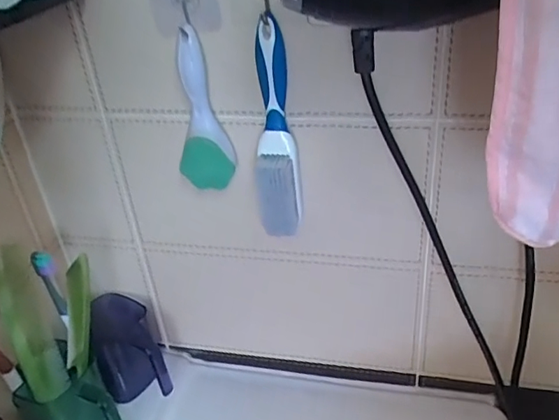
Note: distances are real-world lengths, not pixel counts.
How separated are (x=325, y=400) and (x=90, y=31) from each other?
456 millimetres

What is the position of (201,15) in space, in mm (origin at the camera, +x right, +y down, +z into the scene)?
(-63, -157, 434)

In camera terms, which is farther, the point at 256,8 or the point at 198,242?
the point at 198,242

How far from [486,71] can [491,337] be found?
0.288 metres

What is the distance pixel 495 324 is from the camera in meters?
0.536

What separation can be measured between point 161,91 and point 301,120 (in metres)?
0.128

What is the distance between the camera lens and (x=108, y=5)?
44.9cm

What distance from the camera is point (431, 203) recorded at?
0.492 meters

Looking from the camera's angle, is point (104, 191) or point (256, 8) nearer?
point (256, 8)

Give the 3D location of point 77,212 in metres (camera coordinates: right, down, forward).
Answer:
(-0.217, 0.003, 0.580)

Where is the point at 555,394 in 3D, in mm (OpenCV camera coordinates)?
(294, 197, 565)

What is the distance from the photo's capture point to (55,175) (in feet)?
1.835

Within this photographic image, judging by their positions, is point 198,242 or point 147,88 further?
point 198,242

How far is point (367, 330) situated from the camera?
1.914ft

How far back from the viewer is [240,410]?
24.03 inches

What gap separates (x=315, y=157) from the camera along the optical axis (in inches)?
19.04

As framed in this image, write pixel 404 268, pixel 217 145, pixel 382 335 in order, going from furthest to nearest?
pixel 382 335 → pixel 404 268 → pixel 217 145

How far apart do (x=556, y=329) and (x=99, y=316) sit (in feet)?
1.641

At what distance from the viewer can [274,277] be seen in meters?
0.568

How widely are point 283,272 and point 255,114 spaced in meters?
0.178

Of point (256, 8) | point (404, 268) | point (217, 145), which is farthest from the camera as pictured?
point (404, 268)

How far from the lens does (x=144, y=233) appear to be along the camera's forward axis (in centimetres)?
57.6

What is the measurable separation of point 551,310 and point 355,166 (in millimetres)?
235
